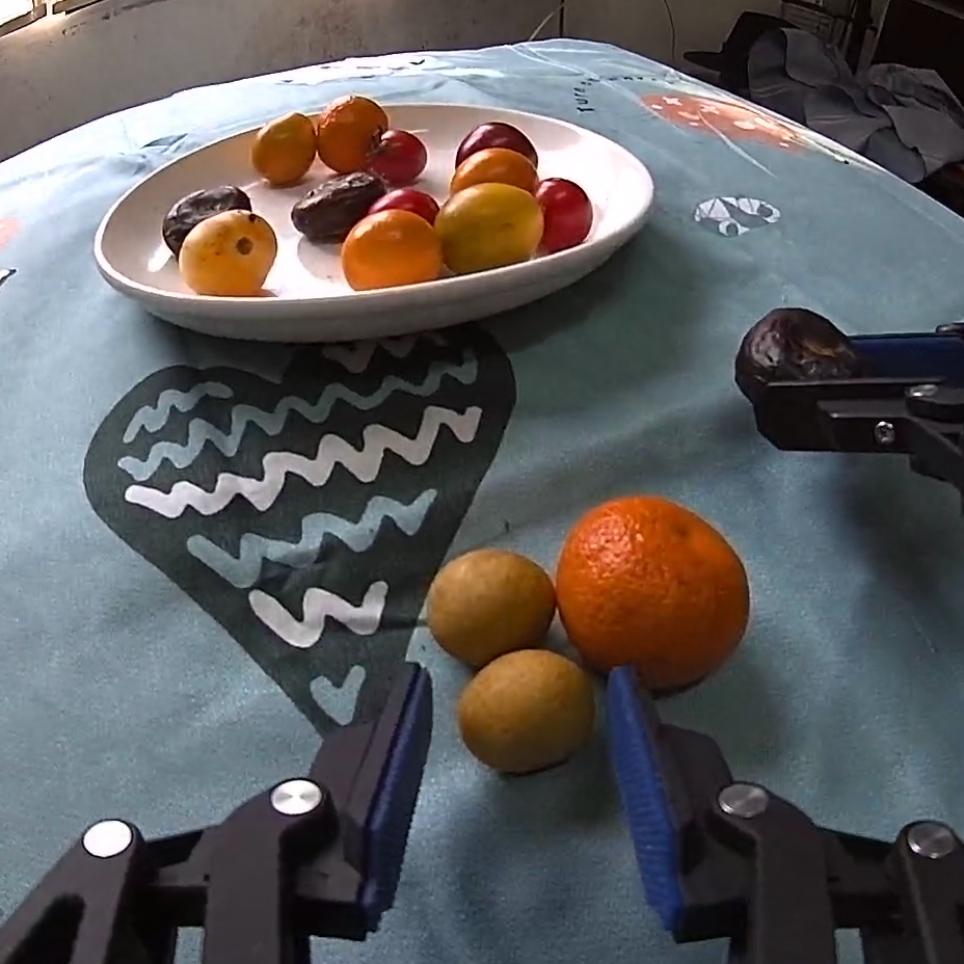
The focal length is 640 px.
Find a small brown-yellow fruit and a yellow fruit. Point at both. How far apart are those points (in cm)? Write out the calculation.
Small brown-yellow fruit: pixel (530, 707), depth ≈ 12.1 cm
Yellow fruit: pixel (490, 604), depth ≈ 13.4 cm
Gap in the image plane ≈ 2.1 cm
Depth gap = 13.4 − 12.1 = 1.3 cm
Straight-line distance = √(gap in the image plane² + depth gap²) = √(2.1² + 1.3²) = 2.5 cm
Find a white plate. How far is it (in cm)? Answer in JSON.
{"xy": [311, 304], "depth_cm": 17.3}
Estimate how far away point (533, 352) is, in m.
0.22
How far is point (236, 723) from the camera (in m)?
0.13
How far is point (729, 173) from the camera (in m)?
0.33
